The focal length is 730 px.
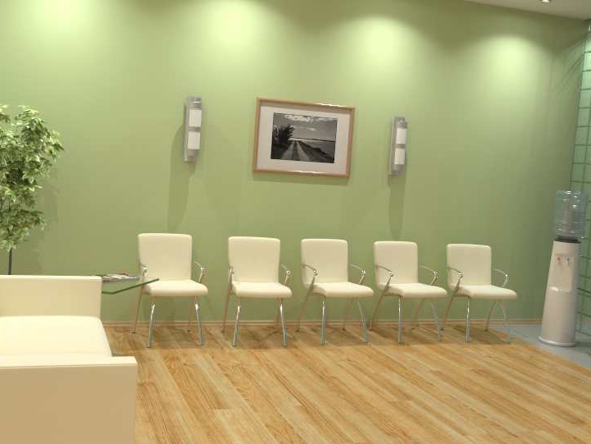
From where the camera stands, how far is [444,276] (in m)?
7.66

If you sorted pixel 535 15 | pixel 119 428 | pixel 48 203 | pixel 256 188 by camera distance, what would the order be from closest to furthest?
pixel 119 428 < pixel 48 203 < pixel 256 188 < pixel 535 15

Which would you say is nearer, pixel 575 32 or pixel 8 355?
pixel 8 355

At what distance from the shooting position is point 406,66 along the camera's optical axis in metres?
7.27

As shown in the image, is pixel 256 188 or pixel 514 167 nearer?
pixel 256 188

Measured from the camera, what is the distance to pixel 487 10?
7.51 m

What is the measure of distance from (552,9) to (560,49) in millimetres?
507

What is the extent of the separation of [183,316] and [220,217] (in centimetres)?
98

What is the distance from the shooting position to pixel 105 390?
295 centimetres

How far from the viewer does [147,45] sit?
6431 mm

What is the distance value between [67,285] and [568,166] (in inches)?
223

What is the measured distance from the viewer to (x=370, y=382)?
5.45 meters

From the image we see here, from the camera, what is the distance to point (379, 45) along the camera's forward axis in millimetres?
7152

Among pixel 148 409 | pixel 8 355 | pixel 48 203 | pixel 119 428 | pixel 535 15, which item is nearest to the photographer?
pixel 119 428

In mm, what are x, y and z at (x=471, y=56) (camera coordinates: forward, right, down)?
(7499, 1816, -1706)

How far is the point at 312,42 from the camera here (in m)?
6.93

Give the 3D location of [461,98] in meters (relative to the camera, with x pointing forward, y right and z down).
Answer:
(7.51, 1.72, -1.27)

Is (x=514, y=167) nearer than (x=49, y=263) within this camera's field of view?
No

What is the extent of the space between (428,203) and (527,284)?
1.56 metres

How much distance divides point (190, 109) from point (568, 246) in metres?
3.83

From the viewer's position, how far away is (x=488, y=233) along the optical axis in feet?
25.5

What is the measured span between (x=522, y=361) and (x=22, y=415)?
4.71m

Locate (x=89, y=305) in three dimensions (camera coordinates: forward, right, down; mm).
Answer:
(4823, -1366, 555)
